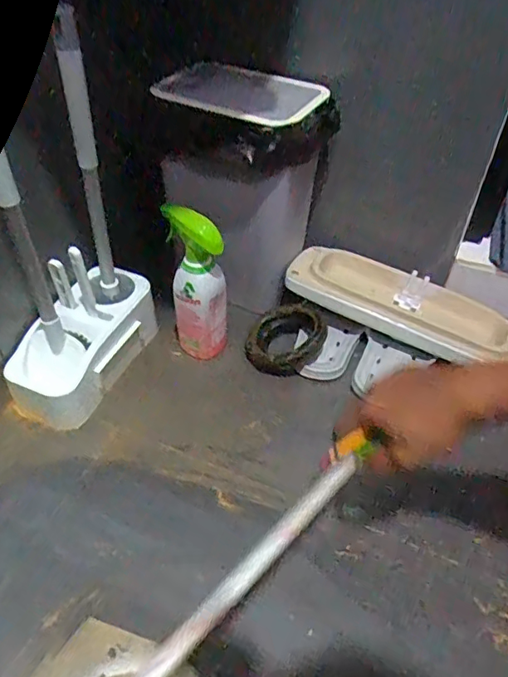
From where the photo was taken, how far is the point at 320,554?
571 mm

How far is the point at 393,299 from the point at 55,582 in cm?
57.5

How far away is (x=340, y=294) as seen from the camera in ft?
2.440

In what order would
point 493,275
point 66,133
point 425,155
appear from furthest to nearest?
point 493,275 > point 425,155 > point 66,133

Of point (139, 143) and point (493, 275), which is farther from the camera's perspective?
point (493, 275)

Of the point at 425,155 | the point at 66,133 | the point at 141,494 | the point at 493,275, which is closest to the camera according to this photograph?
the point at 66,133

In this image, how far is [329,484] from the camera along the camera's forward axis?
0.461m

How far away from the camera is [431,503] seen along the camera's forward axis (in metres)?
0.617

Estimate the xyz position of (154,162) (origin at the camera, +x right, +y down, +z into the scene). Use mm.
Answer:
(-139, -248, 719)

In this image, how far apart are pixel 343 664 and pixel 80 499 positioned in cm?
34.2

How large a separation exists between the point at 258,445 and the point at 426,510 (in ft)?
0.716

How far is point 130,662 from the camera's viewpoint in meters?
0.497

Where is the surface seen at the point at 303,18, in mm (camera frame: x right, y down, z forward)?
(54, -351, 562)

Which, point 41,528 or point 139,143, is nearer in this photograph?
point 41,528

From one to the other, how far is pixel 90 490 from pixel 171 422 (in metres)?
0.130

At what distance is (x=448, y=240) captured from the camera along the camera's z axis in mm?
836

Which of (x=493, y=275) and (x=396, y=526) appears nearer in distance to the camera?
(x=396, y=526)

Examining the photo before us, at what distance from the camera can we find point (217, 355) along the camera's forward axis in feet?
2.488

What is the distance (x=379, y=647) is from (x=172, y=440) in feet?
1.081

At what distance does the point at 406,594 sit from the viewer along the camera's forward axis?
54.8cm

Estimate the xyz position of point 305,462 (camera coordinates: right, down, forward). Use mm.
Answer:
(66, 158, 651)

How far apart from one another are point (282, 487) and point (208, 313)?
25.1 centimetres

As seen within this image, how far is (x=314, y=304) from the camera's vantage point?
77.8cm
